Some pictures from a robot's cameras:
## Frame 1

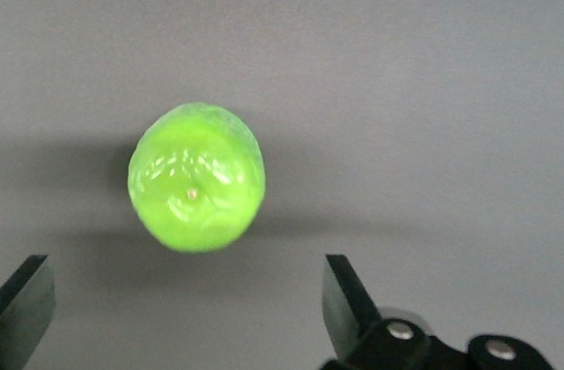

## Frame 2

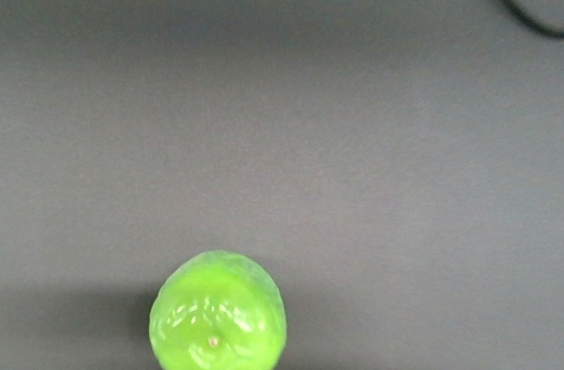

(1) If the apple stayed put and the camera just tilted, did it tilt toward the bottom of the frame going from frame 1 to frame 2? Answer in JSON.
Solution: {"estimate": "no"}
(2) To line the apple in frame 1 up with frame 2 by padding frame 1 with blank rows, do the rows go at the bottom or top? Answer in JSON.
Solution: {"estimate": "top"}
